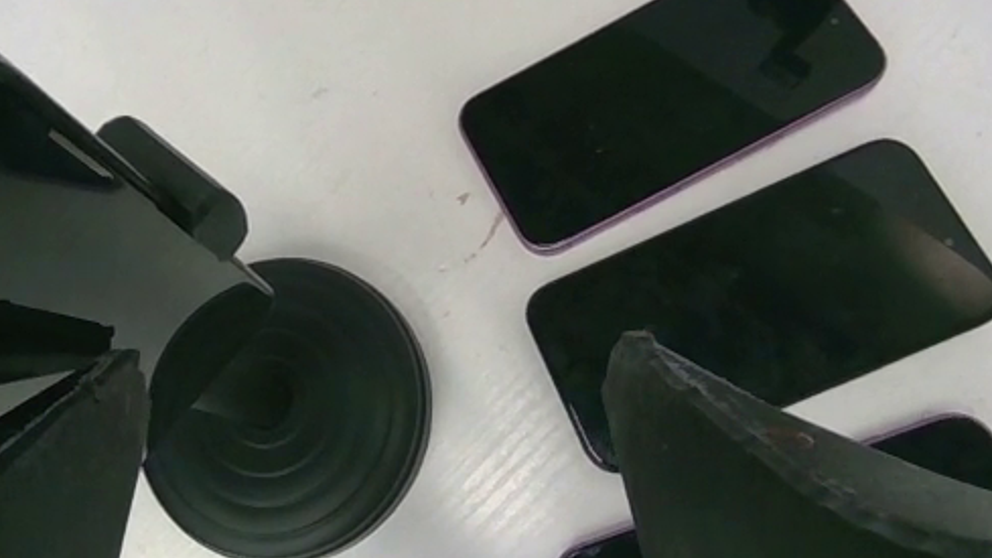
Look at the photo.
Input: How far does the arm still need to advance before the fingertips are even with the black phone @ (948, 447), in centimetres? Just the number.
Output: 4.6
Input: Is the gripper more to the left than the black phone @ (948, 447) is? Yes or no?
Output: Yes
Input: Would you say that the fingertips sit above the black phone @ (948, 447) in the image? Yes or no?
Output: Yes
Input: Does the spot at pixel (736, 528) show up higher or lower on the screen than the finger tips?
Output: Lower
